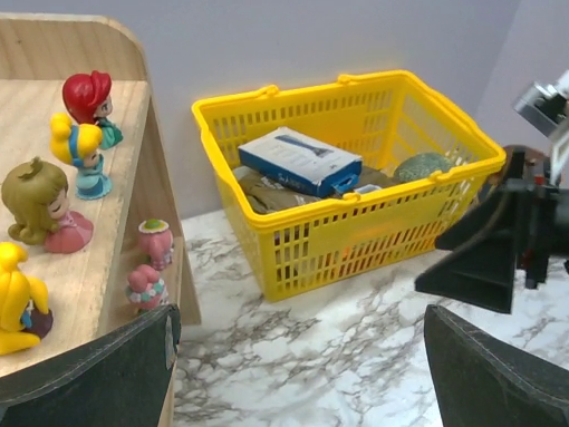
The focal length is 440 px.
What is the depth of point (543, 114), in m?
0.310
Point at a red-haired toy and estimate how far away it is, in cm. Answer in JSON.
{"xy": [86, 93], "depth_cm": 31.1}
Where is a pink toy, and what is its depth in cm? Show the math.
Location: (155, 241)
Edge pixels: (138, 244), (173, 244)
Apparent span = 173 − 138 = 35 px
Physical span ≈ 3.9 cm
Depth = focal length × physical span ÷ apparent span = 440 × 3.9 ÷ 35 = 49.0 cm
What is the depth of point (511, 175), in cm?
39.4
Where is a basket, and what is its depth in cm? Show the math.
Location: (384, 116)
Edge pixels: (332, 83), (391, 263)
Apparent span = √((391 − 332)² + (263 − 83)²) = 189 px
Physical span ≈ 36.1 cm
Depth = focal length × physical span ÷ apparent span = 440 × 36.1 ÷ 189 = 84.0 cm
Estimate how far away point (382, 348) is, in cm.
73.3
